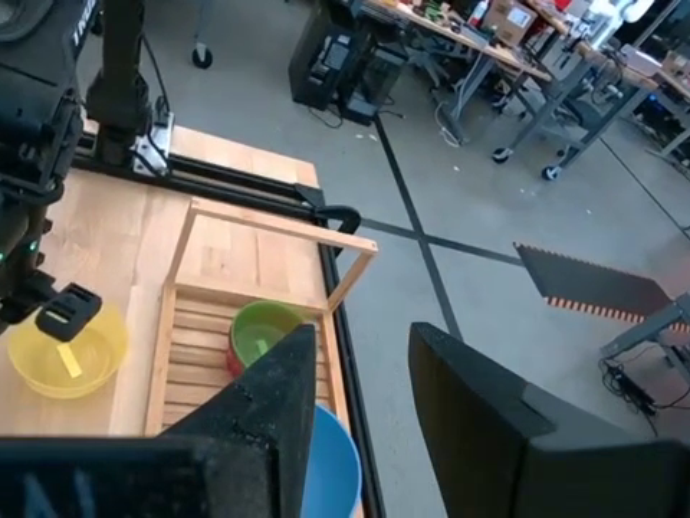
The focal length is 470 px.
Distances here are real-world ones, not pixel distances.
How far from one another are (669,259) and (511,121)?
1831 millimetres

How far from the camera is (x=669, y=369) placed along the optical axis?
104.81 inches

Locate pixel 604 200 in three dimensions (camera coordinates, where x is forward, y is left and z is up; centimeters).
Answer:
(430.4, -232.1, 52.3)

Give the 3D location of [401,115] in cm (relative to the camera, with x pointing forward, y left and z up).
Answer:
(361.2, -42.9, 110.1)

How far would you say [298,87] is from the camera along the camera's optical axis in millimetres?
3023

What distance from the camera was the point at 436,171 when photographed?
10.611 feet

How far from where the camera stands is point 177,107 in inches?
96.53

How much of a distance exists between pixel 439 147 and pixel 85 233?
3.182 meters

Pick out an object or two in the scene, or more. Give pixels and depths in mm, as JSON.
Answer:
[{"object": "yellow bowl", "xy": [69, 359], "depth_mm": 513}]

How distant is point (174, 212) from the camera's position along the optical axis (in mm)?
736

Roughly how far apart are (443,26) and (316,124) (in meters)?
1.047

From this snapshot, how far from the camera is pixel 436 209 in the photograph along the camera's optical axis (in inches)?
113.96

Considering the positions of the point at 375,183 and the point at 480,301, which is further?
the point at 375,183

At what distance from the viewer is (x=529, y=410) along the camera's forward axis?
66mm

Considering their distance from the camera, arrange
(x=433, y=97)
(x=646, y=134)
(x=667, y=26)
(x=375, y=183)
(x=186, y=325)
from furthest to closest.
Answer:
(x=646, y=134) → (x=667, y=26) → (x=433, y=97) → (x=375, y=183) → (x=186, y=325)

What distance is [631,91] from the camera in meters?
3.707

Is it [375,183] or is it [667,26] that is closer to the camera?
[375,183]

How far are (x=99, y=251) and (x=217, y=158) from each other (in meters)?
0.313
